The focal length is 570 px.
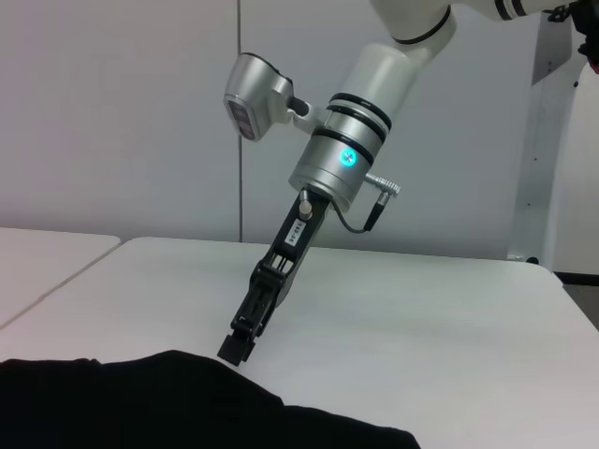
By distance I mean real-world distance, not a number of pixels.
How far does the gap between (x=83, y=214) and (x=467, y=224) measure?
22.26 inches

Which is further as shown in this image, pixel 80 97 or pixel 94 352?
pixel 80 97

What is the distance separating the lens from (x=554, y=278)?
711 millimetres

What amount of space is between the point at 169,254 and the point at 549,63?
62.98 inches

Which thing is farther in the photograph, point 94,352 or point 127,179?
point 127,179

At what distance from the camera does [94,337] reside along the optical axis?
1.787 ft

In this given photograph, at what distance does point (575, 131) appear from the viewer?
202.3 cm

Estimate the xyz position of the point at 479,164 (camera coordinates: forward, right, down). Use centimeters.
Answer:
(77.8, 25.3, -8.7)

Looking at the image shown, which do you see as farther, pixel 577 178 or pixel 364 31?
pixel 577 178

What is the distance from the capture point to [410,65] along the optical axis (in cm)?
47.0

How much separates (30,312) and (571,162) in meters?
1.956

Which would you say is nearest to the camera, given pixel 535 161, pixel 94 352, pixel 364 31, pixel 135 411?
pixel 135 411

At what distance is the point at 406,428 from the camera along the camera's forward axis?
418 millimetres

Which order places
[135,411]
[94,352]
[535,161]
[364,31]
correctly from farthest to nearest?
[535,161], [364,31], [94,352], [135,411]

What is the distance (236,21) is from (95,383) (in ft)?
1.674

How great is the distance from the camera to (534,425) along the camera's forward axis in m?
0.425

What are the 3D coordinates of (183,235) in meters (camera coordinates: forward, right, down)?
(0.858, -0.164, 0.011)

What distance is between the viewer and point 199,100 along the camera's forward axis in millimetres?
799

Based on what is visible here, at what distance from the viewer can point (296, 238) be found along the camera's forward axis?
43.7cm

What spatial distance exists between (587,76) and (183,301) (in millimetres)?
1854

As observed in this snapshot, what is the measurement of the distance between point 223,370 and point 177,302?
6.71 inches

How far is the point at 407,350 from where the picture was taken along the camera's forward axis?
53.0 centimetres

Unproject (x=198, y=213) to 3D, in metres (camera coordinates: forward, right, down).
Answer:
(0.848, -0.140, -0.021)
